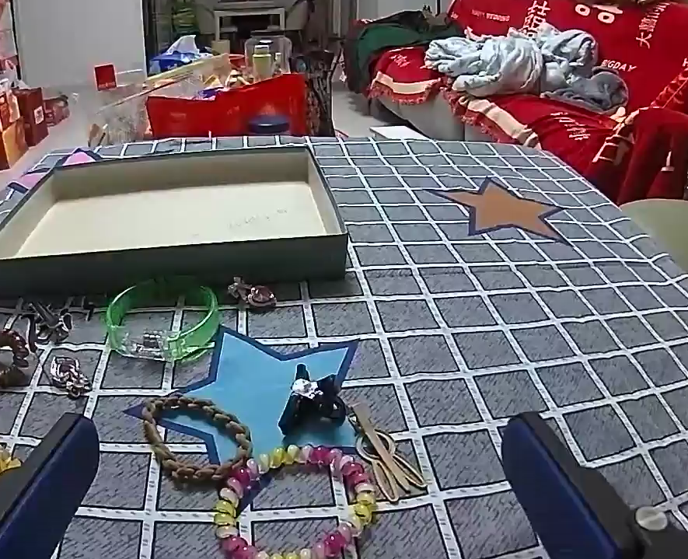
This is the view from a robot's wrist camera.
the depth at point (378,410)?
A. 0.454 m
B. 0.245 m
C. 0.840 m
B. 0.245 m
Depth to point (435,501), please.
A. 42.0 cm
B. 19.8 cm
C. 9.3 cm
B. 19.8 cm
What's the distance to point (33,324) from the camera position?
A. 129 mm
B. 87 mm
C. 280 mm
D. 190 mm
C. 280 mm
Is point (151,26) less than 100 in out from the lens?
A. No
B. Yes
A. No
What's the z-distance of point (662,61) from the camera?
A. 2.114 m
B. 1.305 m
B. 1.305 m
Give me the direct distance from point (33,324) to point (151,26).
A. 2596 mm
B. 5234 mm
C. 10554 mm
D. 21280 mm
B. 5234 mm
